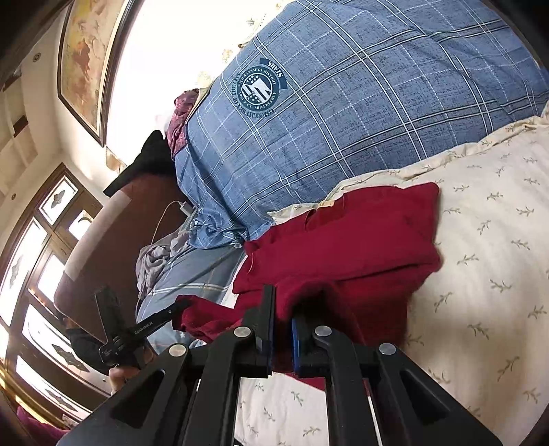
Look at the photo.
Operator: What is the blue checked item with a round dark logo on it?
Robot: A piece of blue checked fabric
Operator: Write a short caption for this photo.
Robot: Gripper over a dark red garment on a bed
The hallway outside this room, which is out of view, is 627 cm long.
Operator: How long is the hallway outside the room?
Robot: 627 cm
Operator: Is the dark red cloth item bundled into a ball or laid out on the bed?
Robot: Laid out, partly rumpled
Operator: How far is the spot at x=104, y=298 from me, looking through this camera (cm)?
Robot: about 22.8 cm
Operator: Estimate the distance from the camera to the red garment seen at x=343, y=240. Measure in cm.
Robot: about 27.8 cm
